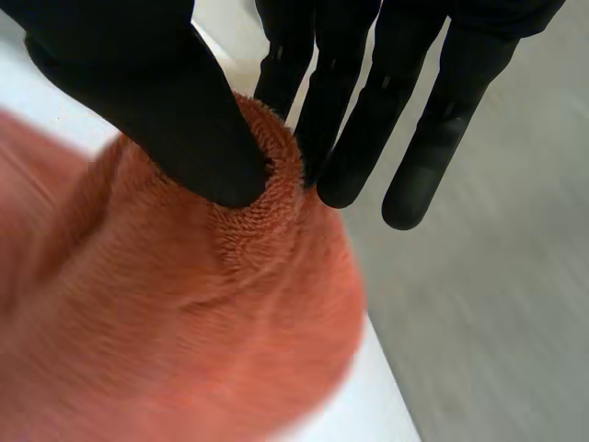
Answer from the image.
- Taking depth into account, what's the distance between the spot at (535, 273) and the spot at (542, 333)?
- 9.3cm or so.
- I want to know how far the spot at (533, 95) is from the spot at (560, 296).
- It comes to 35.6cm.
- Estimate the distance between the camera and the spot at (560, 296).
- It's 55.8cm away.
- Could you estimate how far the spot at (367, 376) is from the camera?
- Depth: 54.1cm.
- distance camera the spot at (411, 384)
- Its depth is about 63.1cm.
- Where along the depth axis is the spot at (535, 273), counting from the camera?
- 58.1cm or so.
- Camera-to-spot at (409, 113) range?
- The spot at (409, 113) sits about 75.9cm away.
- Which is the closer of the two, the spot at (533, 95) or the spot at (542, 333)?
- The spot at (542, 333) sits closer.
